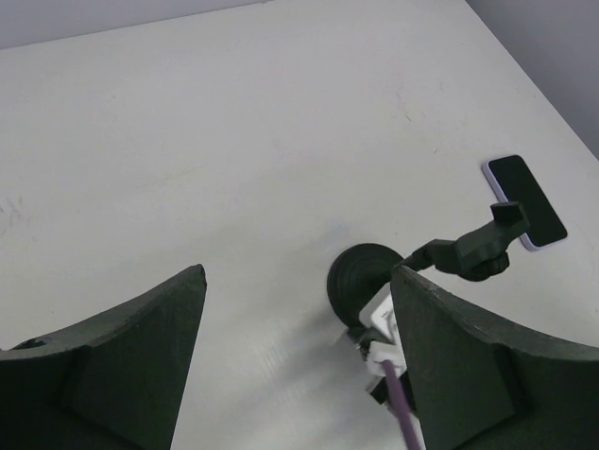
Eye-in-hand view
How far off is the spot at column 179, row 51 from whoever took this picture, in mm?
538 mm.
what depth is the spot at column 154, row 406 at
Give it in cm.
9.9 cm.
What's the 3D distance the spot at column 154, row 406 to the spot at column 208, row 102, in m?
0.476 m.
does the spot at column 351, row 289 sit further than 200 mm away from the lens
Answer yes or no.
Yes.
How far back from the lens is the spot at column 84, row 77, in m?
0.491 m.
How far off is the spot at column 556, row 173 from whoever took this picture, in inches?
23.1 in.
